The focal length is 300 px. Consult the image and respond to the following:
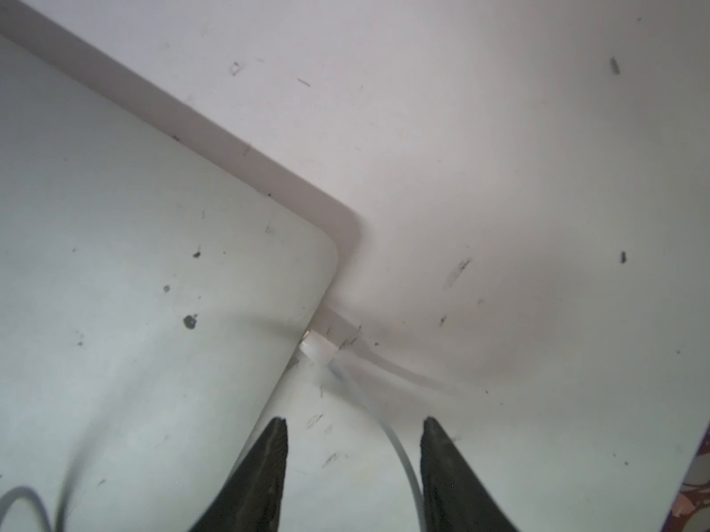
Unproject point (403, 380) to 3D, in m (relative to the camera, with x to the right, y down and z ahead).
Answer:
(0.019, 0.042, 0.119)

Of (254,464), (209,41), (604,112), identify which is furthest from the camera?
(604,112)

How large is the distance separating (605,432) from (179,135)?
204 millimetres

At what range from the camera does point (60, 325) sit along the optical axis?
9.0cm

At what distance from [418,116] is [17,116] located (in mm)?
127

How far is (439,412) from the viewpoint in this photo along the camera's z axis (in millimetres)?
122

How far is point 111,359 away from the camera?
0.305 feet

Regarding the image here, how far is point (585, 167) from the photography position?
0.408 feet

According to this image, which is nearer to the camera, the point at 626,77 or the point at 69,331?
the point at 69,331

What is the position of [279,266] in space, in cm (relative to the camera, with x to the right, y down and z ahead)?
(-2.5, 0.0, 9.8)

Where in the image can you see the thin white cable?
[399, 450]

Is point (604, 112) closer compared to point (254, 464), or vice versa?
point (254, 464)

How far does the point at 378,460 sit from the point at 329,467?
19mm

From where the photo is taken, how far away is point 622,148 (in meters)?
0.126

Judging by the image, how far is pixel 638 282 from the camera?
0.131m

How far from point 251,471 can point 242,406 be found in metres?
0.032

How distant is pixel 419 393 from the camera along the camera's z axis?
4.72 inches

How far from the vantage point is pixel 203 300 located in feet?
0.314
